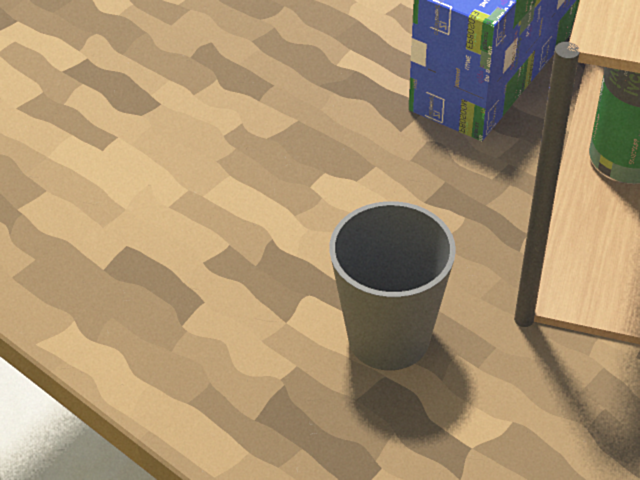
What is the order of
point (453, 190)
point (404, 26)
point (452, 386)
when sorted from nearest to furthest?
1. point (452, 386)
2. point (453, 190)
3. point (404, 26)

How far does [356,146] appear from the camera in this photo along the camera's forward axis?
0.92 m

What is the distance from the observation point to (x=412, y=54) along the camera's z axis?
0.90m

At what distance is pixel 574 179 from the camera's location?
2.898ft

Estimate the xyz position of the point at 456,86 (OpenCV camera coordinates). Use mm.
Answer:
(91, -102, 895)

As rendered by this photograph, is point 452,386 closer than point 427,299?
No

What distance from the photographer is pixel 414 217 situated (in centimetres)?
76.9

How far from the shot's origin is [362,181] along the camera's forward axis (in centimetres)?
89.4

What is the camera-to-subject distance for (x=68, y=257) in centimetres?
85.4

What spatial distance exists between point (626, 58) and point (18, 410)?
113.7 centimetres

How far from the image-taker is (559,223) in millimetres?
858

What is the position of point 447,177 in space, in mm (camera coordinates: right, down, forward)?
(85, -42, 895)

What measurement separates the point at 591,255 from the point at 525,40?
0.16 metres

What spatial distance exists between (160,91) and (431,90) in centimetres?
19.4

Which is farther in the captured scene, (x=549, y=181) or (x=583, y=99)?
(x=583, y=99)

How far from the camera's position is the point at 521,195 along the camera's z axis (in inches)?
34.78

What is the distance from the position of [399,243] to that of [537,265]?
81 mm

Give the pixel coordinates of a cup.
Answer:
[391, 263]
